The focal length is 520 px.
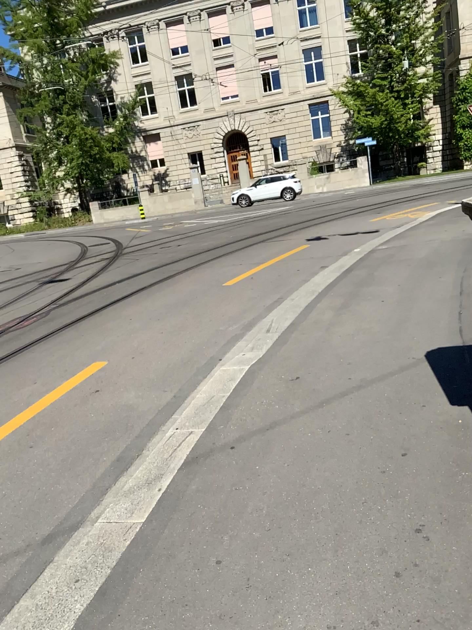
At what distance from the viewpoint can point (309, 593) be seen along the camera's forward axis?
175cm

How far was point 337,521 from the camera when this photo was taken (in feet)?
6.78

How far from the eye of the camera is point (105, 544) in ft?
7.25

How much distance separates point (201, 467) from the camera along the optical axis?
104 inches

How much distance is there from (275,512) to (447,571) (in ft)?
2.32

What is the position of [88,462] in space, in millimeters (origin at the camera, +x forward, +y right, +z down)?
(2986, -846, 852)

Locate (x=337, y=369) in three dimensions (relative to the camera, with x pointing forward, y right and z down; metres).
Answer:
(3.60, 0.69, 0.39)

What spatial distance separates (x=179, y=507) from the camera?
235 centimetres

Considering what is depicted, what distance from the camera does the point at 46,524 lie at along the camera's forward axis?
255 centimetres

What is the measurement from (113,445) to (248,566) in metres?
1.40

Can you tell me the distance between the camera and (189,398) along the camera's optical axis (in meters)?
3.44

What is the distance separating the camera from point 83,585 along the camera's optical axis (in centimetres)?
198

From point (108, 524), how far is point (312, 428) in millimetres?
1139

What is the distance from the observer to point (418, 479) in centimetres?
222

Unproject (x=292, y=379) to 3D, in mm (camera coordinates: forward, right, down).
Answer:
(3525, 374, 443)

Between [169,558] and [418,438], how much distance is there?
1.29 m

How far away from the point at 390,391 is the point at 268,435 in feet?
2.68
